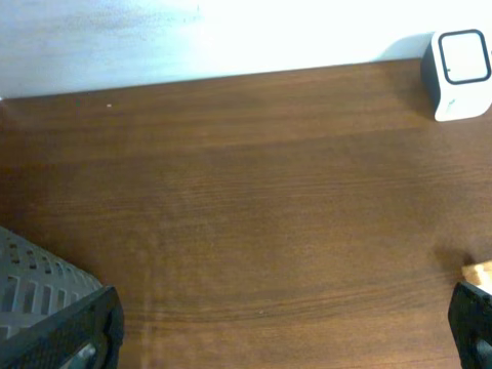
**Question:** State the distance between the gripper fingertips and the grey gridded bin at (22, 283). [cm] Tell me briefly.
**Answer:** Around 29.6 cm, I'd say.

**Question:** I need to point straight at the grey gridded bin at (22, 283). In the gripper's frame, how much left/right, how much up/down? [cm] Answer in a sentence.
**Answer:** You'd move 22.6 cm left and 12.6 cm down.

